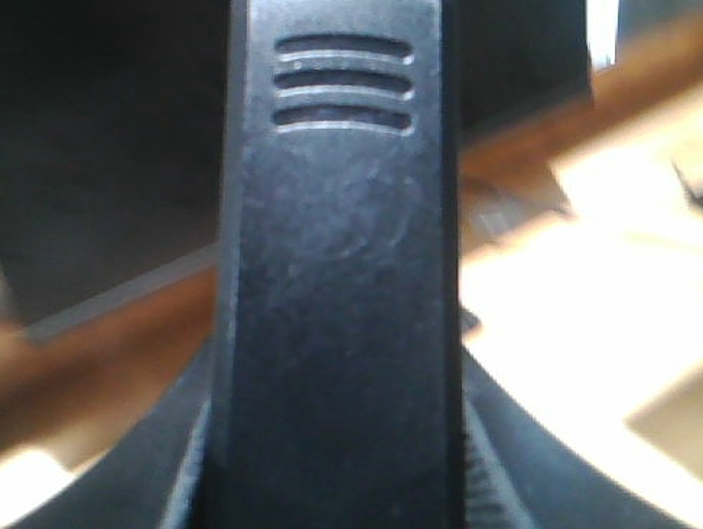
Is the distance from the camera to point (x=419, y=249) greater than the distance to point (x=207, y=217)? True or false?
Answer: false
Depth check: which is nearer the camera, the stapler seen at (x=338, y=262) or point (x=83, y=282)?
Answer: Should be the stapler seen at (x=338, y=262).
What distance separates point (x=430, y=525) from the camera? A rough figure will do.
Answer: Estimated at 7 cm.
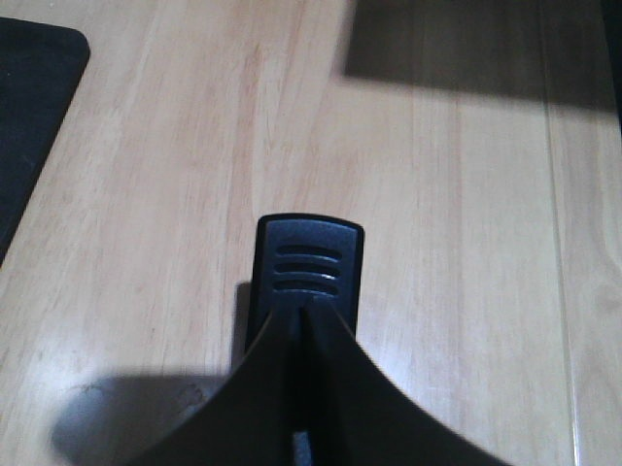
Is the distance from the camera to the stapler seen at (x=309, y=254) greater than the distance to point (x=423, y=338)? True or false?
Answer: false
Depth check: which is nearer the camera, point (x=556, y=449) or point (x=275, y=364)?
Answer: Should be point (x=275, y=364).
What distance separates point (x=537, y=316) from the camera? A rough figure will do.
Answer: Estimated at 22 cm.
